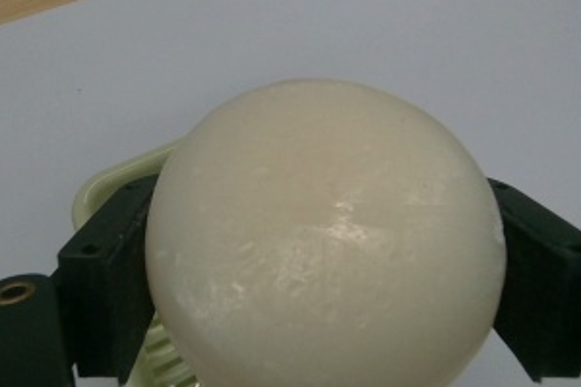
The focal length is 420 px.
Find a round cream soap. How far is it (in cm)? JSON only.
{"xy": [326, 242], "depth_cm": 6.6}
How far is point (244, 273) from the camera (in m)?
0.07
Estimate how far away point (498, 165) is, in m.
0.23
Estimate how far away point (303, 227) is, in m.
0.07
